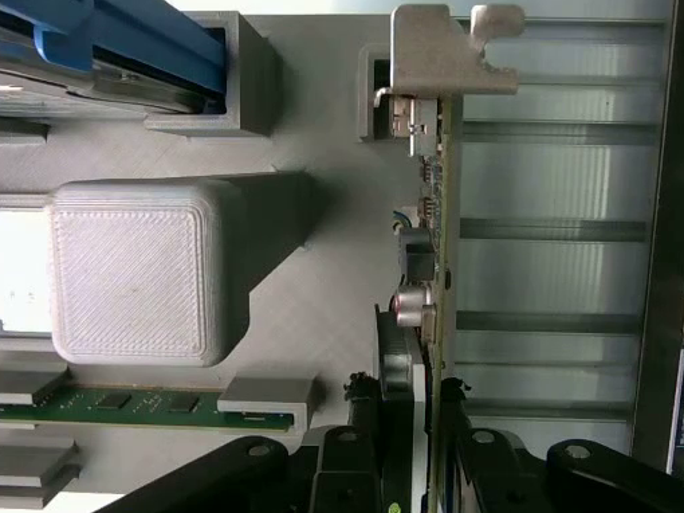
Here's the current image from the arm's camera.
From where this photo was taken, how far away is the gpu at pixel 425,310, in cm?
14.1 cm.
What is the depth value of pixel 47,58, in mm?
88 mm.
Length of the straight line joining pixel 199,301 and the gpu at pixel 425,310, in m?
0.077 m.
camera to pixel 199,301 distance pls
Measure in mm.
78 mm.
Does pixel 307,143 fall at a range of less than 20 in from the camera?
Yes.
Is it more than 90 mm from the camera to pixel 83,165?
Yes.
